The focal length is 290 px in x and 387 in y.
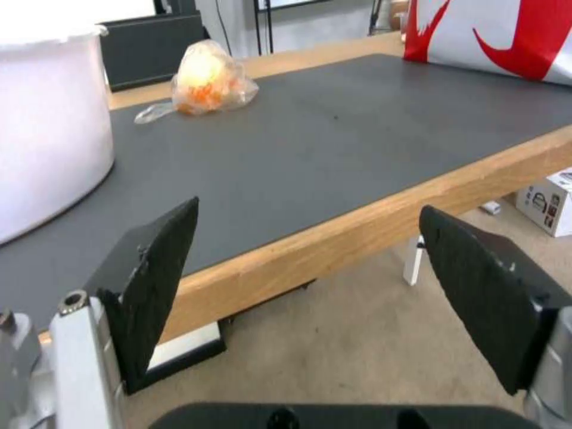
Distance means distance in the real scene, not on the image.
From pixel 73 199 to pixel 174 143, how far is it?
118 millimetres

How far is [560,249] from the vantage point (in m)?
1.34

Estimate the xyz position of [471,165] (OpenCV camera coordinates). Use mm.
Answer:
(152, -31, 236)

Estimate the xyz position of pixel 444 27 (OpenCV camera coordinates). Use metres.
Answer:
(0.239, -0.213, 0.432)

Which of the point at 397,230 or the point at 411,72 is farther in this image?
the point at 411,72

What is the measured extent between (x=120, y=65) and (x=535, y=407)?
0.69 meters

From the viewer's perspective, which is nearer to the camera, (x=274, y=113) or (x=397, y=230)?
(x=397, y=230)

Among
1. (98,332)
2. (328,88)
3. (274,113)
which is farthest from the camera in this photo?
(328,88)

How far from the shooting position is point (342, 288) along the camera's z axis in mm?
1265

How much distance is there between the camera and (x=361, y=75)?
1.562 feet

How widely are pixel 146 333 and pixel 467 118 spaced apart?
331mm

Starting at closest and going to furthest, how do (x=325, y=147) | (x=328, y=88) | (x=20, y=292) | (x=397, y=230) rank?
(x=20, y=292) → (x=397, y=230) → (x=325, y=147) → (x=328, y=88)

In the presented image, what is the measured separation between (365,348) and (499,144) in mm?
894

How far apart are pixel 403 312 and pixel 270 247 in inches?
43.61

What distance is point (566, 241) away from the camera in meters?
1.37

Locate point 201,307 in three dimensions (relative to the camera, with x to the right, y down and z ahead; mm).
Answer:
(-51, 42, 178)

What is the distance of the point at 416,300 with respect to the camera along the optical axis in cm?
118.9

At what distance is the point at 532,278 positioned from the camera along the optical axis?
0.263 ft

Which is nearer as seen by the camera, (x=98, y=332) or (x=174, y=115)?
(x=98, y=332)

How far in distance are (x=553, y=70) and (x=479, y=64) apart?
0.09 m

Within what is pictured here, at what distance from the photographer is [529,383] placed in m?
0.08

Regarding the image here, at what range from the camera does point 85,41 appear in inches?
8.50

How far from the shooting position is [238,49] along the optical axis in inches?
113.04
